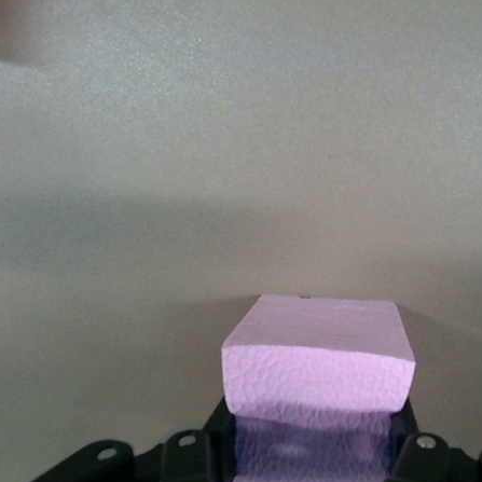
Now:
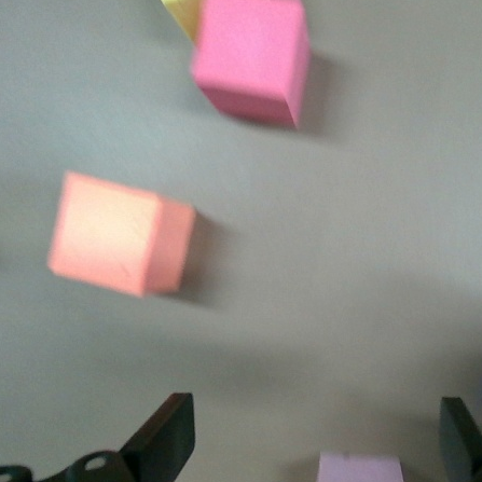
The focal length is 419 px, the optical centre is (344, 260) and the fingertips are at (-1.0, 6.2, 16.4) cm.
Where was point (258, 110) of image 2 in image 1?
out of view
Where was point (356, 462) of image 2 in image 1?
[322, 303]
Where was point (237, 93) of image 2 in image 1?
out of view
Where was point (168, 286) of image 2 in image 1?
out of view
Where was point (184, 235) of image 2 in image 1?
out of view
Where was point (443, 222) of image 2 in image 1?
out of view
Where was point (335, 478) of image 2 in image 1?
[279, 316]
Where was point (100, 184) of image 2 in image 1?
out of view
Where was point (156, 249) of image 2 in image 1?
out of view
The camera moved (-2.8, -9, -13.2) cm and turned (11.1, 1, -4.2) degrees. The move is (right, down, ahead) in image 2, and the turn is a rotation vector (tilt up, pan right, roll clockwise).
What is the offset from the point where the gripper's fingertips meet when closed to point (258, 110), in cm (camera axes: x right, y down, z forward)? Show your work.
In image 1: out of view, so can't triangulate
Depth by eye ≈ 29.3 cm
Right of the camera = (x - centre x) * depth / focal length = (258 - 344) * 29.3 / 419 = -6.0 cm
Down from the camera = (y - centre y) * depth / focal length = (110 - 260) * 29.3 / 419 = -10.5 cm
Offset = (right, down, depth) - fingertips = (-6.0, -10.5, 29.3) - (-1.0, 6.2, 16.4) = (-5.0, -16.7, 12.9) cm
Is that point where the fingertips would close? no
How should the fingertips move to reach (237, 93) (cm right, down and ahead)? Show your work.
In image 1: out of view, so can't triangulate
Depth by eye ≈ 26.6 cm
Right of the camera = (x - centre x) * depth / focal length = (237 - 344) * 26.6 / 419 = -6.8 cm
Down from the camera = (y - centre y) * depth / focal length = (93 - 260) * 26.6 / 419 = -10.6 cm
Offset = (right, down, depth) - fingertips = (-6.8, -10.6, 26.6) - (-1.0, 6.2, 16.4) = (-5.8, -16.8, 10.2) cm
Is that point where the fingertips would close? no
